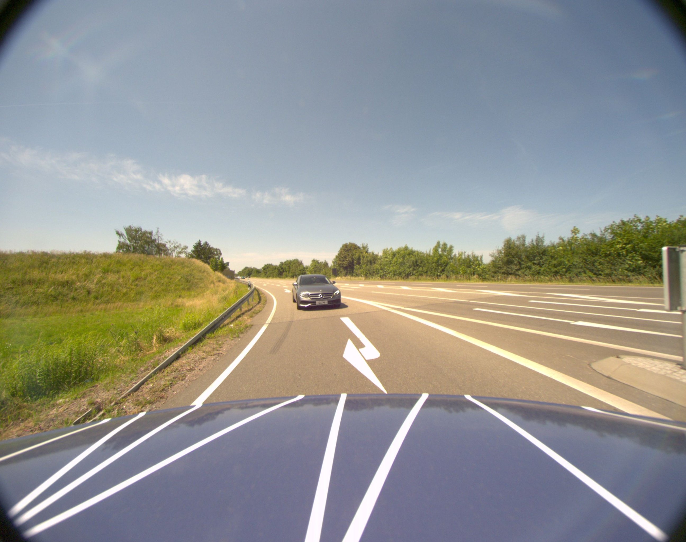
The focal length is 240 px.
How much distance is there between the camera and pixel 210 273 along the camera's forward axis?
50087 millimetres

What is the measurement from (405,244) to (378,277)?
828cm

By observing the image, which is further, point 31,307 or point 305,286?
point 31,307

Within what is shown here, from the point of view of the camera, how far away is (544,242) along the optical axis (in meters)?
22.4

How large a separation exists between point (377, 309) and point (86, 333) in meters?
18.1

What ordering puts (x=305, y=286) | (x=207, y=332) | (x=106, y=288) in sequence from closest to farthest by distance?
(x=207, y=332) → (x=305, y=286) → (x=106, y=288)

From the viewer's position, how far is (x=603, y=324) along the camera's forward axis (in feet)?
21.3

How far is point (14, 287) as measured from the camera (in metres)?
24.0

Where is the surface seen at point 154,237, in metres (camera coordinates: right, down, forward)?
(-60.64, -11.58, 77.17)

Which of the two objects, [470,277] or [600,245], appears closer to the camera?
[600,245]

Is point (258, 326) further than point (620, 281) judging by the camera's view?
No

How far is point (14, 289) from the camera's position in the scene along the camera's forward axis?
950 inches

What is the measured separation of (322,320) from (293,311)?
9.11 feet

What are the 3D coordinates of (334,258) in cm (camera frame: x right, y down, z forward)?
(-276, -428, 6719)

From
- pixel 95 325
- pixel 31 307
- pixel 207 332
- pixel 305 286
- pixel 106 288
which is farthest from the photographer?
pixel 106 288

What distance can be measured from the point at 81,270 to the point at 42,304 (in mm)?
6875

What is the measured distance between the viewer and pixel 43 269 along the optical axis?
89.9 feet

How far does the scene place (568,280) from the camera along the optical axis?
20314mm

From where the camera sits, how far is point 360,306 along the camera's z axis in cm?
1126

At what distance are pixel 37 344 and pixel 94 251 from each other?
2938 centimetres

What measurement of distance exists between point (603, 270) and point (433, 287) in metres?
12.1

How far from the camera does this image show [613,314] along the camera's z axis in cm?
744

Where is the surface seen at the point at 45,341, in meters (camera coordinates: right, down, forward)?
(-15.05, 3.41, 12.14)
